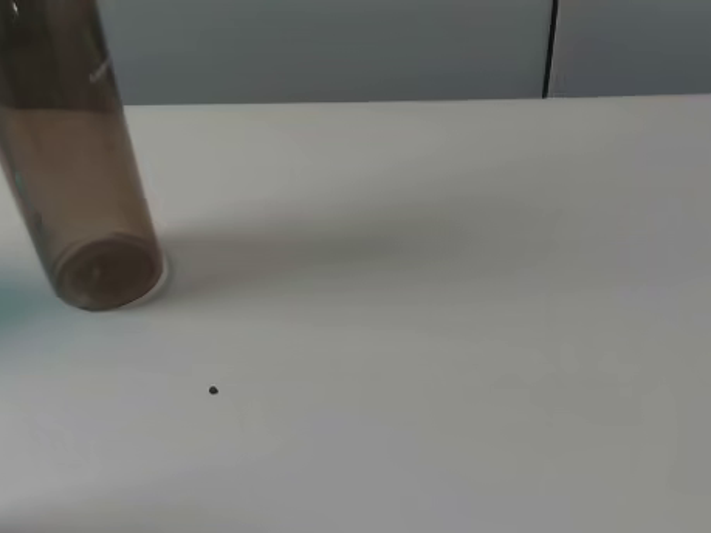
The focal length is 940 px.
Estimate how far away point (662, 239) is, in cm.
55.6
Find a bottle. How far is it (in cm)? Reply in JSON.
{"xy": [34, 61], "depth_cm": 40.2}
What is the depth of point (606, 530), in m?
0.42
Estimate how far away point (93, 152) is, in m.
0.45
